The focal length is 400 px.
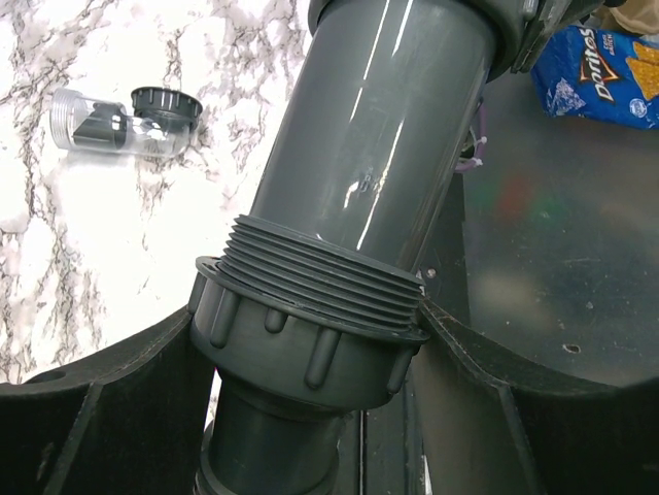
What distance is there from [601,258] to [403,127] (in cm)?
55.6

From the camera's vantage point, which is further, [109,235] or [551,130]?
[551,130]

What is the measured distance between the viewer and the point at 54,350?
355mm

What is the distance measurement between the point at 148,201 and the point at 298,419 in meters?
0.370

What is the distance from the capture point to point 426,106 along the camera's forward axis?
98mm

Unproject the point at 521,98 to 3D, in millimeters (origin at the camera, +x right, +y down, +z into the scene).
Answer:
(272, -221, 575)

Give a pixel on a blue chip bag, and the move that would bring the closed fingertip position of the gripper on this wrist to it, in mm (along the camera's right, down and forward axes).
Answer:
(608,72), offset (421, -288, 450)

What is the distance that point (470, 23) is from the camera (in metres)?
0.099

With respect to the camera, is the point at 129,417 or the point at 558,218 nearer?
the point at 129,417

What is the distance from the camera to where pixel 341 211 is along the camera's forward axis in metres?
0.094

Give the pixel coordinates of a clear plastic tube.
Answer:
[88, 118]

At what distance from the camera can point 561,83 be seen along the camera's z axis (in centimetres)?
56.1

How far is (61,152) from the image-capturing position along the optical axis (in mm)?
408

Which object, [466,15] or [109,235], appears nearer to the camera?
[466,15]

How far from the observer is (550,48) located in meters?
0.582

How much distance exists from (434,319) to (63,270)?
0.385 m

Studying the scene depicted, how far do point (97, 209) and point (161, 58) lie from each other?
0.653 ft

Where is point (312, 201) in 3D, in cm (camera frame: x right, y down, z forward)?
(-0.5, -1.2, 9.5)

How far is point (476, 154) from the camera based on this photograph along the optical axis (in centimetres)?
52.8

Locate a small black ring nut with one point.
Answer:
(166, 103)
